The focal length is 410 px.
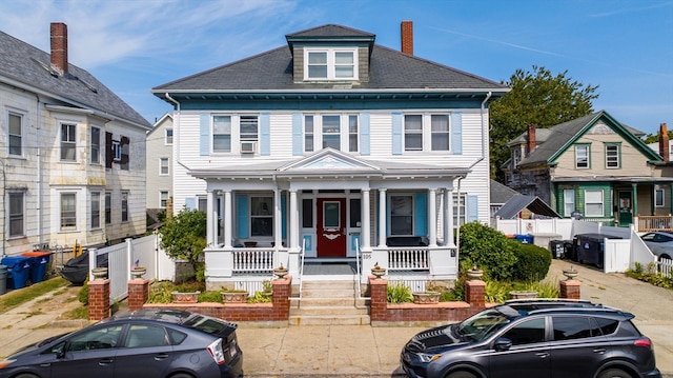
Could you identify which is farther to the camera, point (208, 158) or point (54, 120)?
point (54, 120)

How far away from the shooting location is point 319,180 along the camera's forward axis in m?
12.7

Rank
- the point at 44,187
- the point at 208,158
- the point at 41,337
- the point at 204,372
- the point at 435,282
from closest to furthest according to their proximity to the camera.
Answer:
the point at 204,372, the point at 41,337, the point at 435,282, the point at 208,158, the point at 44,187

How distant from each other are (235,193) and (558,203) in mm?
20469

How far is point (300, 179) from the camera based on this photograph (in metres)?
12.7

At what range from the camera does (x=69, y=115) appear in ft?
62.1

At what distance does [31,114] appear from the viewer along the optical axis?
56.8 feet

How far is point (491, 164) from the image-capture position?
150 ft

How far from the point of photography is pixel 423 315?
10406mm

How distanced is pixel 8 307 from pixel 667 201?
114 feet

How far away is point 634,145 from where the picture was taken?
26094 mm

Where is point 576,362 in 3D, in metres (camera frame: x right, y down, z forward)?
(3.89, 2.81, 6.59)

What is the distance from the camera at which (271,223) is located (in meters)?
15.3

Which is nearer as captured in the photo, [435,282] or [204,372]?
[204,372]

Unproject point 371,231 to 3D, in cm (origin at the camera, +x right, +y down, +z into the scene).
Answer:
(132, 157, 1521)

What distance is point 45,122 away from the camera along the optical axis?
18.0 metres

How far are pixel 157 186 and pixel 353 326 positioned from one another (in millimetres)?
31760

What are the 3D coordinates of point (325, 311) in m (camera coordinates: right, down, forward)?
(-0.30, 3.28, 10.96)

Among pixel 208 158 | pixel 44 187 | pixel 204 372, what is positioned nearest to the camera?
pixel 204 372

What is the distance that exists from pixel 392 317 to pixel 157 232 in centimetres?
911

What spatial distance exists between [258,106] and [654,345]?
13562 millimetres

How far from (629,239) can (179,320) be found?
17.3 meters

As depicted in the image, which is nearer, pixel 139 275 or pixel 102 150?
pixel 139 275
